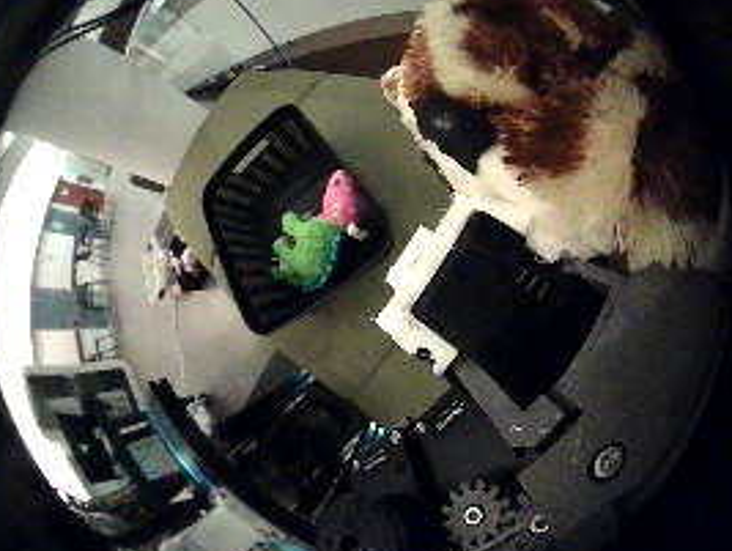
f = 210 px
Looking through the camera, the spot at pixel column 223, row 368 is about 116.8 cm away.
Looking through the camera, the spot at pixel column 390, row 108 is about 41.0 cm away.
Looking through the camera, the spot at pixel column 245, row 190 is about 44.9 cm away.
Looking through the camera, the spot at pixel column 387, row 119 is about 41.2 cm away.
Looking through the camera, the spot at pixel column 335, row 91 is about 44.9 cm away.
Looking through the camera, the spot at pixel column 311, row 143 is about 44.6 cm away.
